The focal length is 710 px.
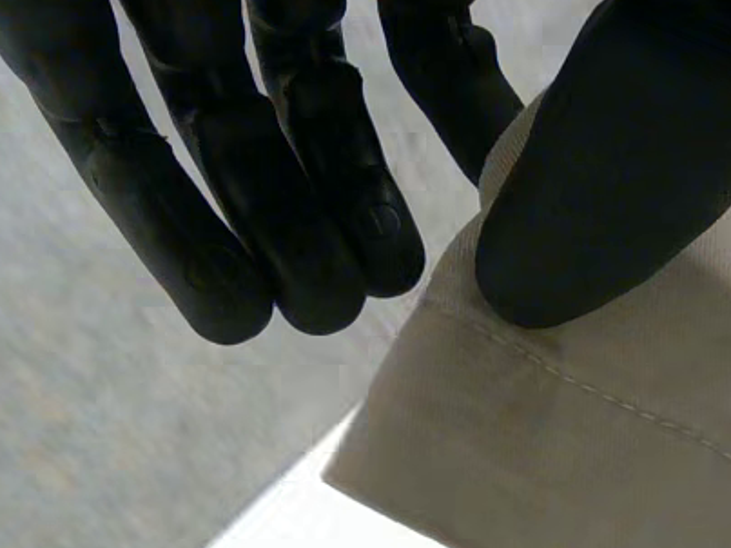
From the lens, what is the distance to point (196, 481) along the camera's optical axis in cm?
64.4

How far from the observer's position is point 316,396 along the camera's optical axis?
0.681 meters

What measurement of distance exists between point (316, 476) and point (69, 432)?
212 millimetres

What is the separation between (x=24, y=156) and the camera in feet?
1.876

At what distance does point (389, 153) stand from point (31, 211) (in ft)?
1.038

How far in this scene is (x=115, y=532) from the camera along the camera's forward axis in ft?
2.039

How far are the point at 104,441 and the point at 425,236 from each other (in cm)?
35.4

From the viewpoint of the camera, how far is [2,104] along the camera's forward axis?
0.563m

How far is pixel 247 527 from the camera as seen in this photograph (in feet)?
2.083

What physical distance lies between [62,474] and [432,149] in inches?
17.70

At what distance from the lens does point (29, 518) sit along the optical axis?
592 mm

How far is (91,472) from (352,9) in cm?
47.3

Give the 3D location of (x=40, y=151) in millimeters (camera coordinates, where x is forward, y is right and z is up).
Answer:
(575, -252, 94)

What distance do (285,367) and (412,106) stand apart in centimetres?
27.7

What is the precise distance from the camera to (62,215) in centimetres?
58.4

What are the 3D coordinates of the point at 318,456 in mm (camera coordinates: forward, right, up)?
(661, -44, -172)

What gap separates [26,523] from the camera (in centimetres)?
59.1

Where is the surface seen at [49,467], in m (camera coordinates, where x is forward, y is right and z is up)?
(0.595, -0.265, -0.163)
